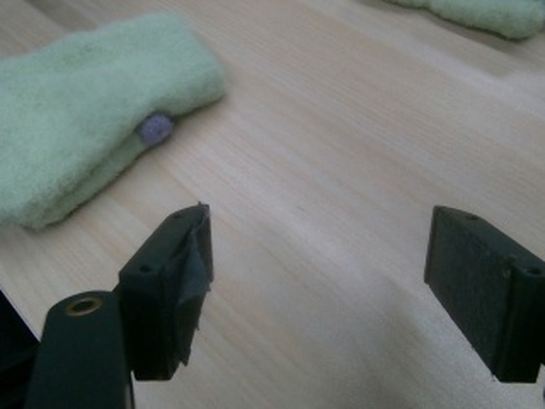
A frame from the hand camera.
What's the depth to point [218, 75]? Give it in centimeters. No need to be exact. About 16 cm from the camera.
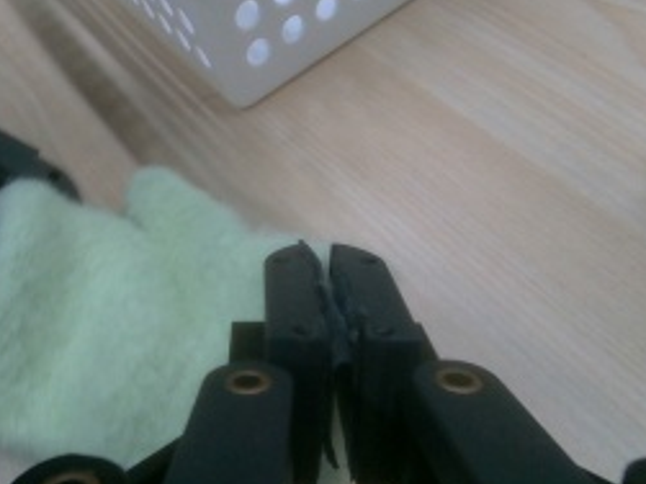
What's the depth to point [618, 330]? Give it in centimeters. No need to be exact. About 15 cm from the camera.
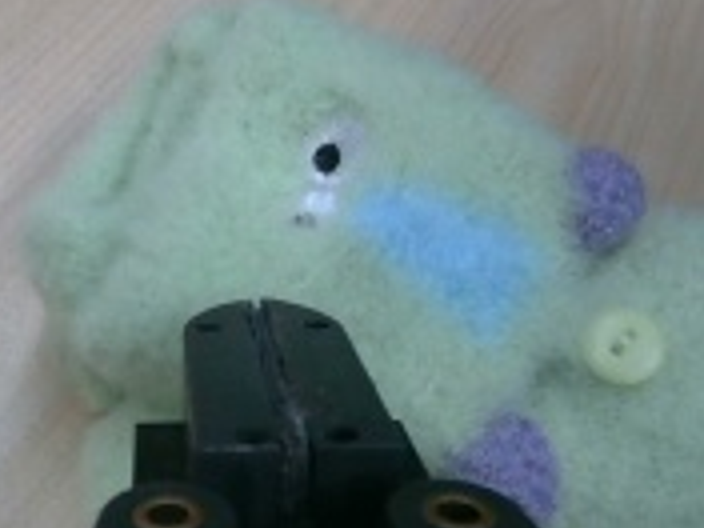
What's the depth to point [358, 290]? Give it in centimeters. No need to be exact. About 11 cm from the camera.
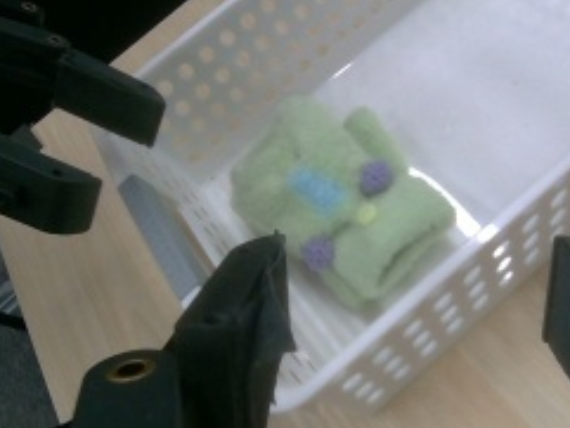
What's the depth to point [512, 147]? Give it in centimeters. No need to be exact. About 26 cm from the camera.
